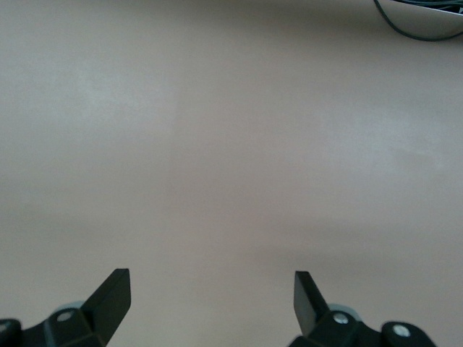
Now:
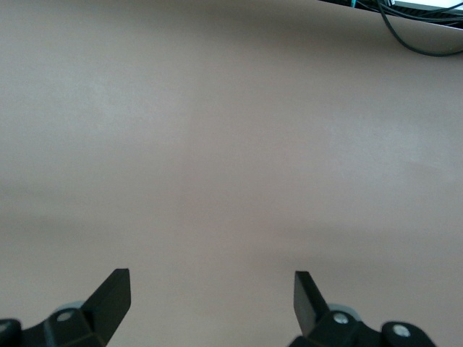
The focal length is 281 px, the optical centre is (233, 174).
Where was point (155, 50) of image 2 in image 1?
[142, 36]
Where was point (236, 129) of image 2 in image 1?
[224, 116]
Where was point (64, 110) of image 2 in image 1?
[49, 97]
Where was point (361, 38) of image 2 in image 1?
[352, 23]
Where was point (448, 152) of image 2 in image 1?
[440, 140]
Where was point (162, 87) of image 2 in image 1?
[149, 73]
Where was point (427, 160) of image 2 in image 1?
[418, 148]
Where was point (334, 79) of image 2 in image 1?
[324, 65]
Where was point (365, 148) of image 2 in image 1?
[356, 135]
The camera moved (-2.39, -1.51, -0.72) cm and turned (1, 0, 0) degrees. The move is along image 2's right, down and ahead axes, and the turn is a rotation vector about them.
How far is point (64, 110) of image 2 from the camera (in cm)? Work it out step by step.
Match in image 1: (49, 97)
Lens distortion: small
With the camera's turn undone = (49, 97) rotated by (-1, 0, 0) degrees = (50, 102)
Disparity in x = 50 - 64 = -14 px
Pixels from centre = 50 - 233 = -183 px
Depth = (focal length * move right - pixels from centre * move ahead) / disparity = (281 * (-2.39) - (-183) * (-0.72)) / (-14) = (-671.59 - 131.76) / (-14) = -803.35 / (-14) = 57.4 cm
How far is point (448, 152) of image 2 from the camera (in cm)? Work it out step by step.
Match in image 1: (440, 140)
Lens distortion: small
With the camera's turn undone = (440, 140) rotated by (-1, 0, 0) degrees = (440, 145)
Disparity in x = 440 - 448 = -8 px, too small to triangulate
Depth by eye: about 59.3 cm
